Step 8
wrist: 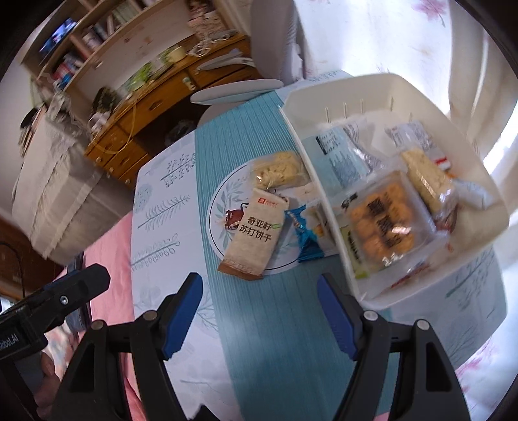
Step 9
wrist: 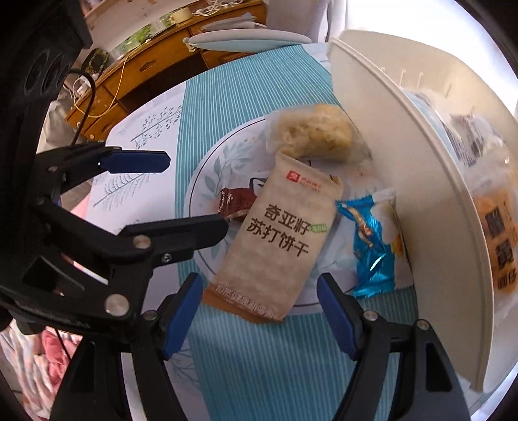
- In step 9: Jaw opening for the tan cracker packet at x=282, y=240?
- About 2.4 inches
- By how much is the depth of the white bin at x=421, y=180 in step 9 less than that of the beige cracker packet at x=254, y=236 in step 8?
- 7.2 inches
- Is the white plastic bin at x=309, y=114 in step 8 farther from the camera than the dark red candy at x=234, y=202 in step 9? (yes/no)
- Yes
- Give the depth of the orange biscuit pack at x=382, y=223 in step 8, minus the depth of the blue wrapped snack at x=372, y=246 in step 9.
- 2.0 inches
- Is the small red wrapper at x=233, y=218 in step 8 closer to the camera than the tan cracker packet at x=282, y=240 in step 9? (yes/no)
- No
